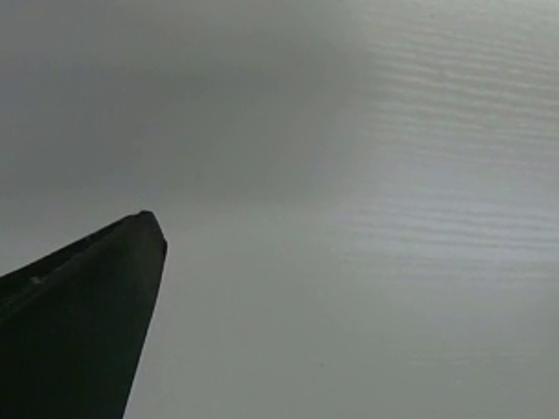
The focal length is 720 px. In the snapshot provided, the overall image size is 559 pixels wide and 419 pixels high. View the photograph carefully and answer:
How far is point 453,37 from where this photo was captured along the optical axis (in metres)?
0.236

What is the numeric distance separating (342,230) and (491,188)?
58 millimetres

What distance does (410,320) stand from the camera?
28.4 cm

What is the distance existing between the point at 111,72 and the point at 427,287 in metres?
0.139

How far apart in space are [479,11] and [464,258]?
9.5cm

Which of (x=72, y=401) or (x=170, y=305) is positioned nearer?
(x=72, y=401)

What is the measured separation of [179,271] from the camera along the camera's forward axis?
0.266 m

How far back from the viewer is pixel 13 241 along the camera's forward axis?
0.844ft

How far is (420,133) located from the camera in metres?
0.250

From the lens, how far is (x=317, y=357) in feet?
0.944

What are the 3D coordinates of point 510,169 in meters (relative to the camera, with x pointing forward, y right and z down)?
(0.259, 0.085, -0.014)

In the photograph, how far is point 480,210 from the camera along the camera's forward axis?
26.5 cm

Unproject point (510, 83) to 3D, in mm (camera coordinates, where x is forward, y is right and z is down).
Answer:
(244, 81, -44)

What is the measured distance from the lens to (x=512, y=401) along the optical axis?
306mm

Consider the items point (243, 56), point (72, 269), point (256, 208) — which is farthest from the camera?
point (256, 208)

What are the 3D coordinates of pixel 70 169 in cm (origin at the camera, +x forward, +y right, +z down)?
(24.8, -6.6, -1.3)

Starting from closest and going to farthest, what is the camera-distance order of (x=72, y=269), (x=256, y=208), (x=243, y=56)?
(x=72, y=269) < (x=243, y=56) < (x=256, y=208)

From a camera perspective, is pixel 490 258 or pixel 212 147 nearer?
pixel 212 147

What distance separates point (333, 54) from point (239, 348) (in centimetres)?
11.7

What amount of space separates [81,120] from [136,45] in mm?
30

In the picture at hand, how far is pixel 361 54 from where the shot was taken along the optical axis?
0.237m

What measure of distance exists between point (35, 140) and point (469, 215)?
151mm

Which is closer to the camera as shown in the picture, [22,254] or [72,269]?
[72,269]
